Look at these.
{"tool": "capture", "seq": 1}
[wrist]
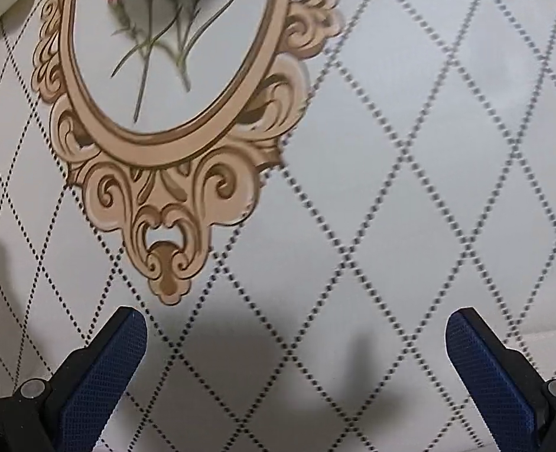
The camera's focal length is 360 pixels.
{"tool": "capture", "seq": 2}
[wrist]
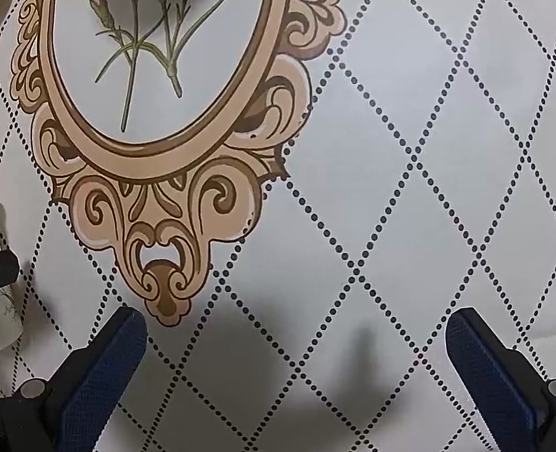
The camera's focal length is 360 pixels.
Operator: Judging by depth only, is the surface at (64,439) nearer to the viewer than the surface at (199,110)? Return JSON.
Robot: {"estimate": true}
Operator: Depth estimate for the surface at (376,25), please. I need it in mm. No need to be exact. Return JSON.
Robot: {"estimate_mm": 162}
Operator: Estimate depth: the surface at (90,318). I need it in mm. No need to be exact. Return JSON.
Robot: {"estimate_mm": 193}
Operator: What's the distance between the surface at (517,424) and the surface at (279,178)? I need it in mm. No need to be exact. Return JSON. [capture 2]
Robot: {"estimate_mm": 144}
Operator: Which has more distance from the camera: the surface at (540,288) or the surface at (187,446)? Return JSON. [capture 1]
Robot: {"estimate": "surface at (187,446)"}
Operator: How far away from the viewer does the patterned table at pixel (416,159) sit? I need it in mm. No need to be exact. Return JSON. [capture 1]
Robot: {"estimate_mm": 178}
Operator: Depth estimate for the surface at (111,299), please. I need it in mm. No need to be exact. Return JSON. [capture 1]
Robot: {"estimate_mm": 207}
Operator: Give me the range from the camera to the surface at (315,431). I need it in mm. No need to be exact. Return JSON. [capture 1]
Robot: {"estimate_mm": 199}
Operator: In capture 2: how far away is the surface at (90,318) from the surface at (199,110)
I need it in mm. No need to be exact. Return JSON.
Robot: {"estimate_mm": 136}
